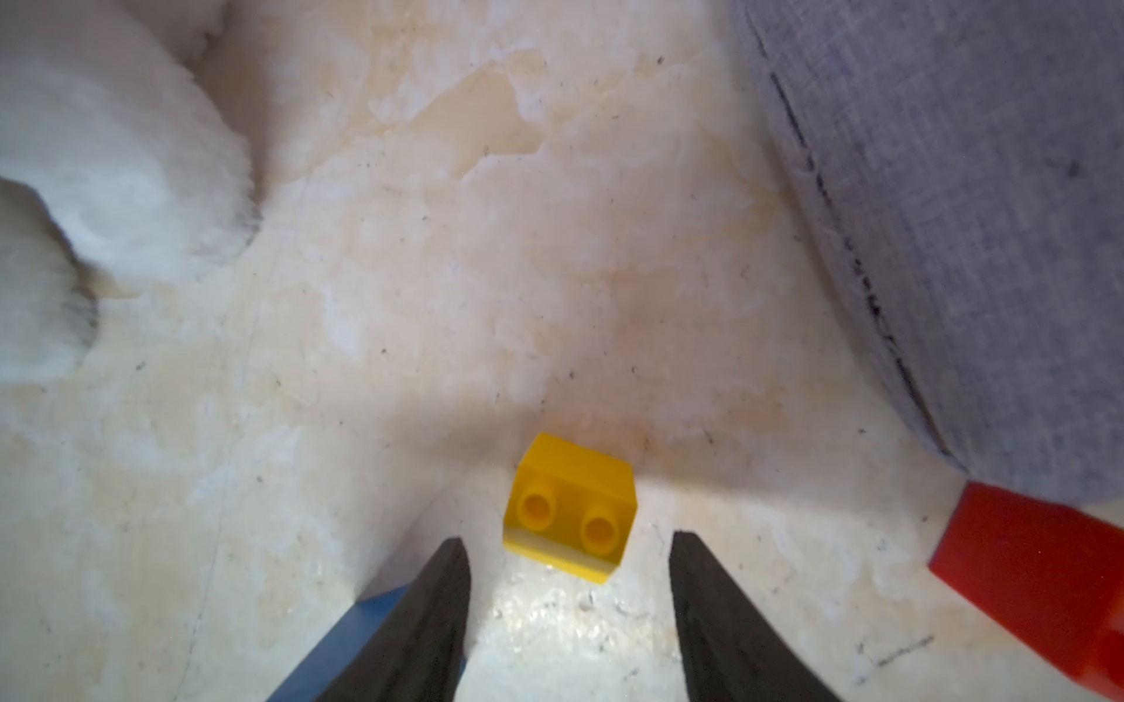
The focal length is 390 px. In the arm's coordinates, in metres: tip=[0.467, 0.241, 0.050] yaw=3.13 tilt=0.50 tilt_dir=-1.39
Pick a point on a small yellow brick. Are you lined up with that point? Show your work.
Small yellow brick: pixel (569, 509)
Going straight down, the gripper lands at: (569, 559)
Error right in the picture ≈ 0.000 m
Error up in the picture ≈ 0.011 m
Picture right, in the arm's axes = (cos(yaw), sin(yaw)) = (cos(3.13), sin(3.13)) = (-1.000, 0.012)
Picture up, in the arm's axes = (-sin(yaw), cos(yaw)) = (-0.012, -1.000)
Move = error right * picture right + error up * picture up = 0.000 * (-1.000, 0.012) + 0.011 * (-0.012, -1.000) = (0.000, -0.011) m
Goal = tip + move = (0.467, 0.241) + (0.000, -0.011) = (0.467, 0.230) m
Length of the move = sqrt(0.000^2 + (-0.011)^2) = 0.011 m
Lined up (within 0.02 m)? 0.011 < 0.02, so yes
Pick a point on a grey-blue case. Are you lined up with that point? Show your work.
Grey-blue case: pixel (949, 212)
Going straight down, the gripper lands at: (569, 559)
Error right in the picture ≈ 0.081 m
Error up in the picture ≈ 0.077 m
Picture right, in the arm's axes = (cos(yaw), sin(yaw)) = (cos(3.13), sin(3.13)) = (-1.000, 0.012)
Picture up, in the arm's axes = (-sin(yaw), cos(yaw)) = (-0.012, -1.000)
Move = error right * picture right + error up * picture up = 0.081 * (-1.000, 0.012) + 0.077 * (-0.012, -1.000) = (-0.082, -0.076) m
Goal = tip + move = (0.467, 0.241) + (-0.082, -0.076) = (0.385, 0.165) m
Length of the move = sqrt((-0.082)^2 + (-0.076)^2) = 0.112 m
Lined up (within 0.02 m)? 0.112 >= 0.02, so no
